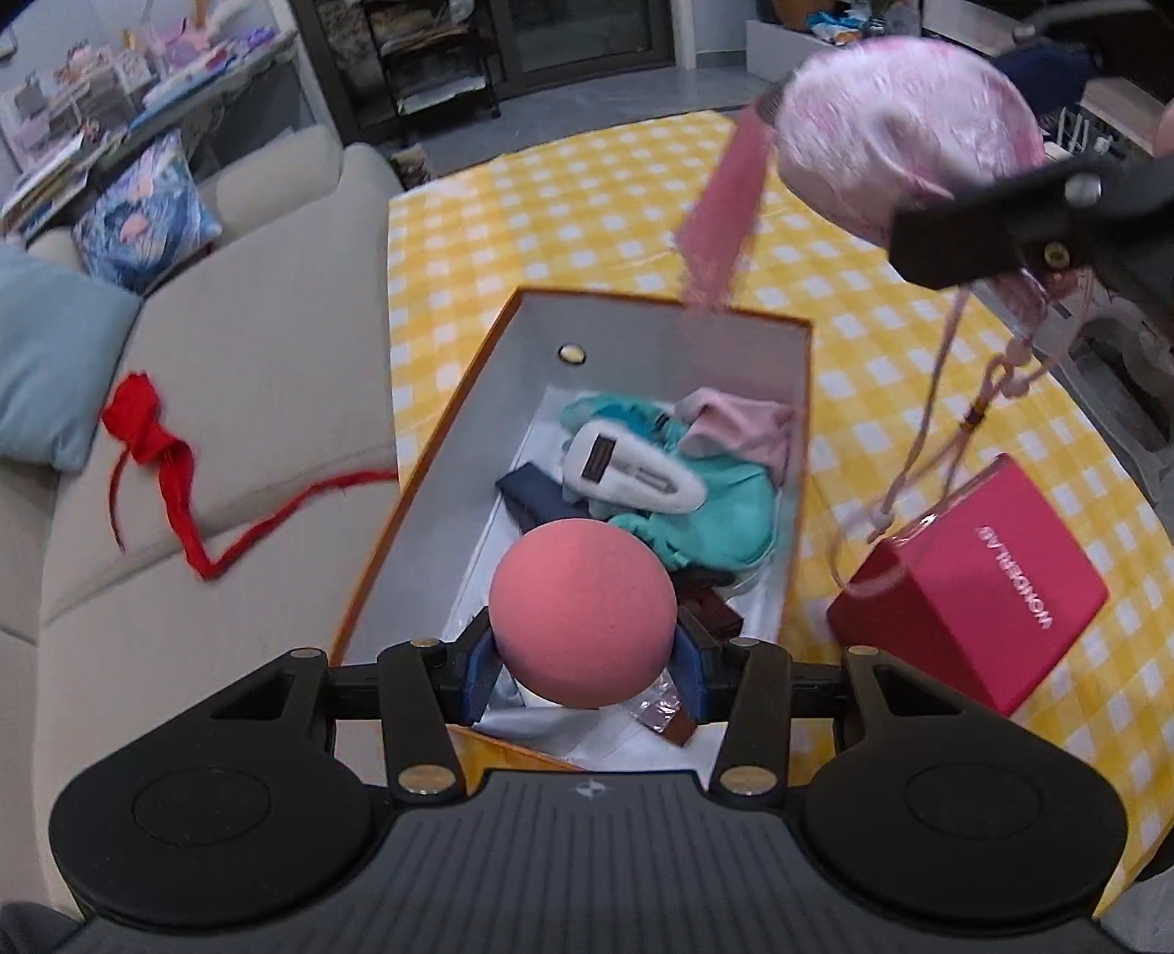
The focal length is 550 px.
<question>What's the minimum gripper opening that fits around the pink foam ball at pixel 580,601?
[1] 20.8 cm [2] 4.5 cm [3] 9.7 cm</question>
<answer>2</answer>
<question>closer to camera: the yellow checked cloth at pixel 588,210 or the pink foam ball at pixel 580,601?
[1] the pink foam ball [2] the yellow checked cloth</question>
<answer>1</answer>
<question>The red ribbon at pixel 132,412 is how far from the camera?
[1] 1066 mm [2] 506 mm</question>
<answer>2</answer>
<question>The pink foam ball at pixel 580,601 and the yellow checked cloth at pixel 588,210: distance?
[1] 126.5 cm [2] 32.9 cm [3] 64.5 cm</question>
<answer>3</answer>
